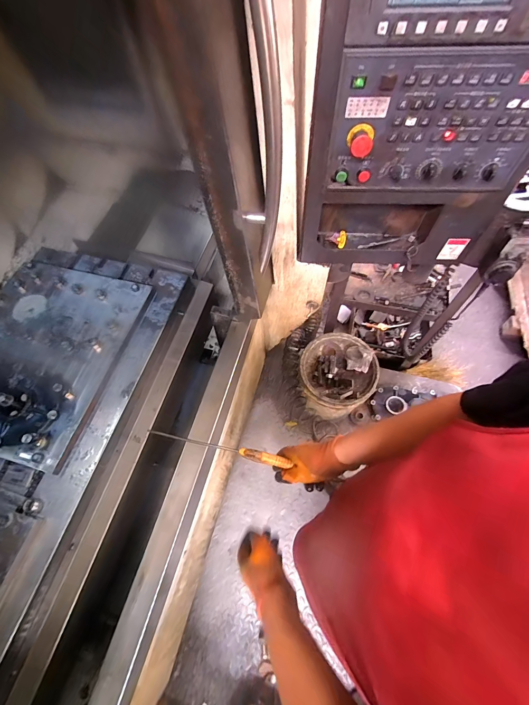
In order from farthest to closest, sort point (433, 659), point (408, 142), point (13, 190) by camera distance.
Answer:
point (13, 190)
point (408, 142)
point (433, 659)

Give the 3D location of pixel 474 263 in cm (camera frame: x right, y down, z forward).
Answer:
(60.7, -25.9, 89.7)

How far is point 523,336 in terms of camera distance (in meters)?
2.018

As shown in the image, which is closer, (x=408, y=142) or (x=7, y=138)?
(x=408, y=142)

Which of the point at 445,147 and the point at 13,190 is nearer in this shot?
the point at 445,147

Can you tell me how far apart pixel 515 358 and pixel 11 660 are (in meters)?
2.667

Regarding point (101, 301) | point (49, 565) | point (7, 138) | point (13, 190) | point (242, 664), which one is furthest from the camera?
point (13, 190)

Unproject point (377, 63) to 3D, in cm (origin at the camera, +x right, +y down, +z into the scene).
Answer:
(19.1, -48.9, 52.4)

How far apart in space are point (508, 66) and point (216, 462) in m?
1.151

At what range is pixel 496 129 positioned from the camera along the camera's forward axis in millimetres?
596

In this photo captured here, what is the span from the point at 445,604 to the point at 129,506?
1.108 metres

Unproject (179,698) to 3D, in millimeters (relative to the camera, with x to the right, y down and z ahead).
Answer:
(-294, 1194, 1070)

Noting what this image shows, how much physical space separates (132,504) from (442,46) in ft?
4.606

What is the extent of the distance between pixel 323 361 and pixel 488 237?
2.162 ft

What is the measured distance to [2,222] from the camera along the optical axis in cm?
194.3

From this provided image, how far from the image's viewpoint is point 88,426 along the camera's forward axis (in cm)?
84.5

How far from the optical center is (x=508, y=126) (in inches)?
23.21

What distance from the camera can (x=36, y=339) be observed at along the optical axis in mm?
913

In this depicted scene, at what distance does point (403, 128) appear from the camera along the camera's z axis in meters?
0.605

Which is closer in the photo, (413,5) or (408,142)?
(413,5)

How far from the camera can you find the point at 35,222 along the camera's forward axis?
205.9 centimetres

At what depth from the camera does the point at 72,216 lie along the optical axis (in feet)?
7.030

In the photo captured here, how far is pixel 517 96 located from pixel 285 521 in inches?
57.78
